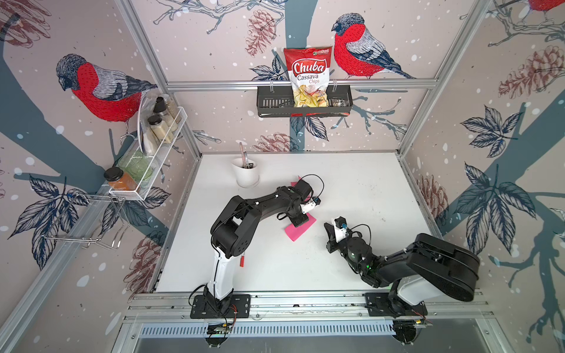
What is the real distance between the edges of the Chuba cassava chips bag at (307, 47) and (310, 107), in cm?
22.1
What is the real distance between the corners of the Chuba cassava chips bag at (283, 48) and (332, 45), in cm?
18.4
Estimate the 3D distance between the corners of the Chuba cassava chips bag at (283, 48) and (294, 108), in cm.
22.4
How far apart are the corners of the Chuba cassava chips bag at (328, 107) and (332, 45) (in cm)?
22.4
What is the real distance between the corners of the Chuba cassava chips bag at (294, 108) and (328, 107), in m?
0.144
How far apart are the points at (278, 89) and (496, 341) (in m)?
1.184
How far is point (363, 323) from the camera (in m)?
0.718
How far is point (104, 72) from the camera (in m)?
0.672
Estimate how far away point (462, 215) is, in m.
0.856
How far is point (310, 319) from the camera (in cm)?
73.0
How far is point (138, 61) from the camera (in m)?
0.821
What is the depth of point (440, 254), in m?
0.512
